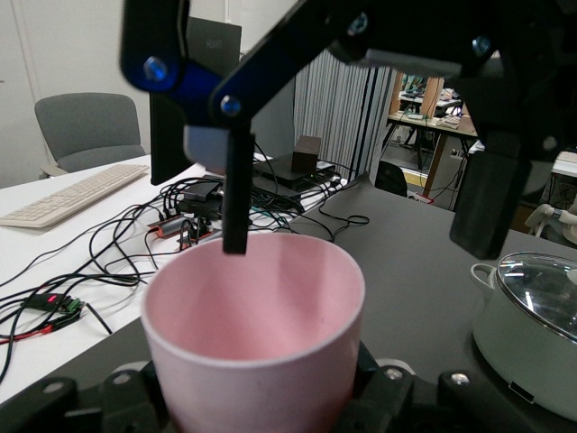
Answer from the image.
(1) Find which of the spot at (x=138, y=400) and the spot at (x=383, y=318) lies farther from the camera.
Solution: The spot at (x=383, y=318).
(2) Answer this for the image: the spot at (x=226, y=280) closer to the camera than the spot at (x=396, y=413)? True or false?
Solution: False.
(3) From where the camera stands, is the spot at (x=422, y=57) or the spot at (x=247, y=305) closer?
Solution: The spot at (x=422, y=57).
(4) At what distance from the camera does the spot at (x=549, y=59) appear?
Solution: About 116 millimetres.
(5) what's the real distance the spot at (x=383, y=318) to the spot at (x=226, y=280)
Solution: About 555 millimetres.
